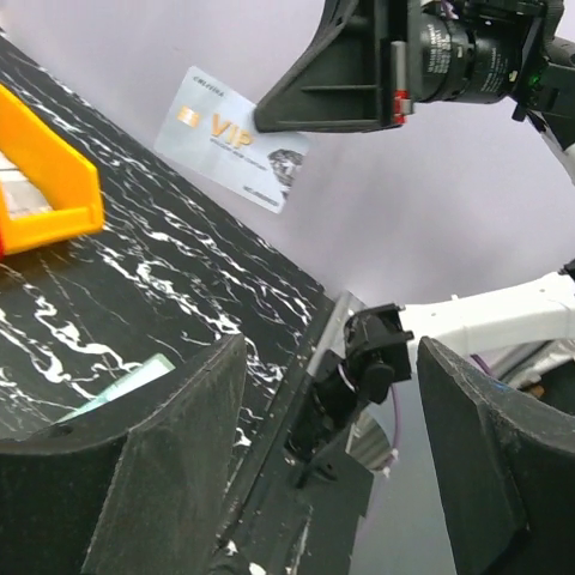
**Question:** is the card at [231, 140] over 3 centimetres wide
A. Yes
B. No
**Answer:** A.

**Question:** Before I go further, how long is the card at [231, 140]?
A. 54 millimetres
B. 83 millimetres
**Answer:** B.

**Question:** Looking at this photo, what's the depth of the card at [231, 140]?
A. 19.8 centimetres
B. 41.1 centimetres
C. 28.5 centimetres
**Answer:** C.

